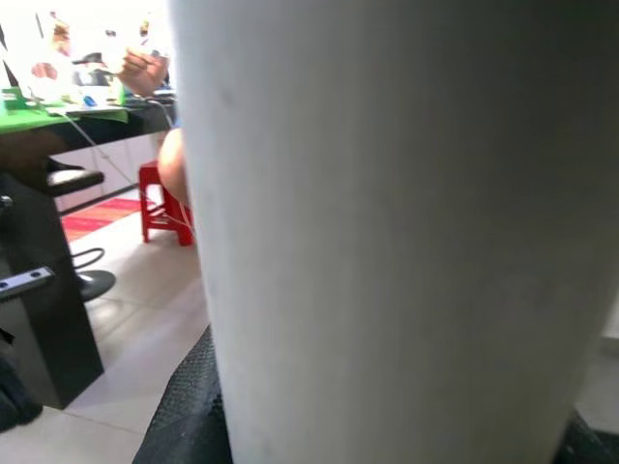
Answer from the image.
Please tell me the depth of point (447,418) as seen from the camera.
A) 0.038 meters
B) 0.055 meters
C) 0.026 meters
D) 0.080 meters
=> B
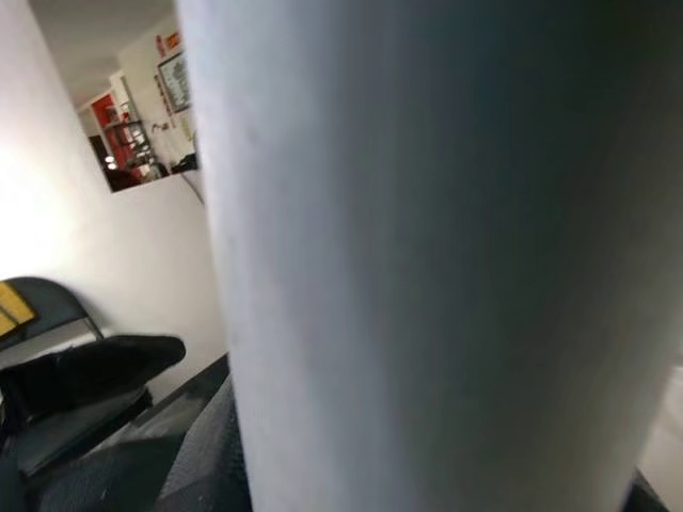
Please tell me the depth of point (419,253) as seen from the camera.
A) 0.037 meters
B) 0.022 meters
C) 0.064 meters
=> C
